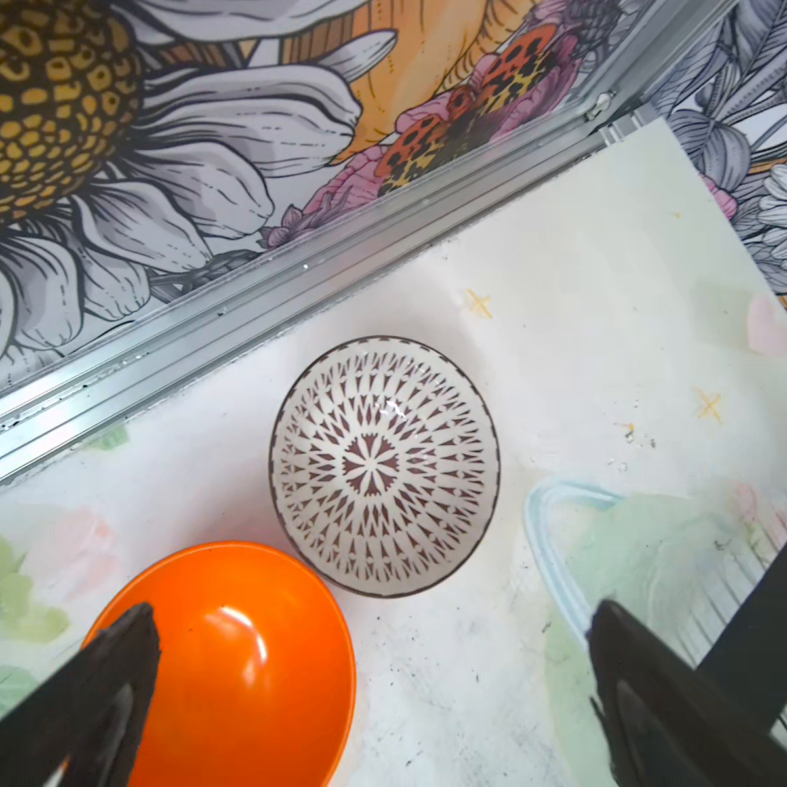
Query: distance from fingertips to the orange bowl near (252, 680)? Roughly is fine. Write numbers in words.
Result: Seventeen centimetres
